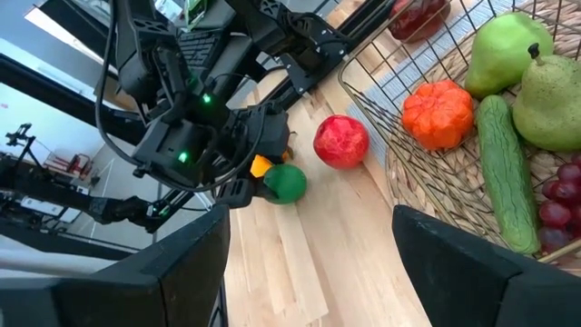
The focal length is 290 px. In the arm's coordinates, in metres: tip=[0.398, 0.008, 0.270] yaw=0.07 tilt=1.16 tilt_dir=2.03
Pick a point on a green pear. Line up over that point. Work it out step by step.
Green pear: at (501, 60)
Spot straight below the gripper: (490, 317)
Offset right in the picture ≈ 0.110 m
Offset up in the picture ≈ 0.219 m
Picture right, in the arm's axes = (cos(yaw), sin(yaw)) = (cos(0.07), sin(0.07)) = (0.998, 0.070)
Picture up, in the arm's axes = (-sin(yaw), cos(yaw)) = (-0.070, 0.998)
Move = offset right · picture right + offset up · picture up = 0.110 · (0.998, 0.070) + 0.219 · (-0.070, 0.998) = (0.094, 0.226) m
Target = tip + move = (0.398, 0.008) + (0.094, 0.226) = (0.492, 0.234) m
Length of the move = √(0.094² + 0.226²) = 0.245 m
Lined up before the move (within 0.02 m)? 0.245 ≥ 0.02, so no
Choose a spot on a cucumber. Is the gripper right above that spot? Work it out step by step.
Cucumber: at (503, 158)
Spot straight below the gripper: (490, 317)
Offset right in the picture ≈ 0.069 m
Offset up in the picture ≈ 0.123 m
Picture right, in the arm's axes = (cos(yaw), sin(yaw)) = (cos(0.07), sin(0.07)) = (0.998, 0.070)
Picture up, in the arm's axes = (-sin(yaw), cos(yaw)) = (-0.070, 0.998)
Move = offset right · picture right + offset up · picture up = 0.069 · (0.998, 0.070) + 0.123 · (-0.070, 0.998) = (0.060, 0.128) m
Target = tip + move = (0.398, 0.008) + (0.060, 0.128) = (0.458, 0.136) m
Length of the move = √(0.060² + 0.128²) = 0.141 m
Lined up (within 0.02 m)? 0.141 ≥ 0.02, so no
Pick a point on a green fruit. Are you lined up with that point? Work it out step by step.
Green fruit: at (285, 178)
Spot straight below the gripper: (490, 317)
Offset right in the picture ≈ -0.199 m
Offset up in the picture ≈ 0.216 m
Picture right, in the arm's axes = (cos(yaw), sin(yaw)) = (cos(0.07), sin(0.07)) = (0.998, 0.070)
Picture up, in the arm's axes = (-sin(yaw), cos(yaw)) = (-0.070, 0.998)
Move = offset right · picture right + offset up · picture up = -0.199 · (0.998, 0.070) + 0.216 · (-0.070, 0.998) = (-0.214, 0.202) m
Target = tip + move = (0.398, 0.008) + (-0.214, 0.202) = (0.184, 0.210) m
Length of the move = √((-0.214)² + 0.202²) = 0.294 m
Lined up (within 0.02 m)? 0.294 ≥ 0.02, so no
